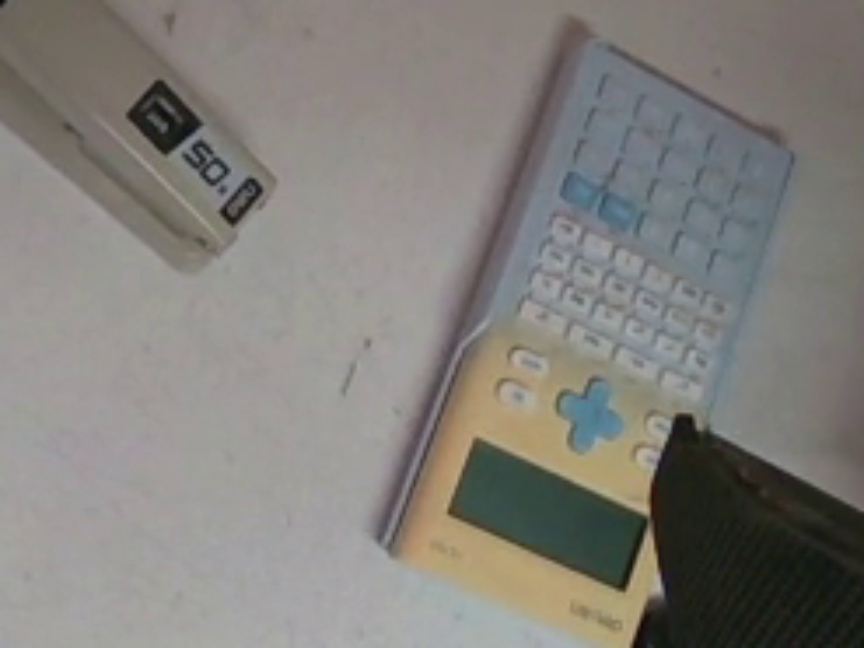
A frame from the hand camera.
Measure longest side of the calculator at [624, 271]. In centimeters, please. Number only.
15.8
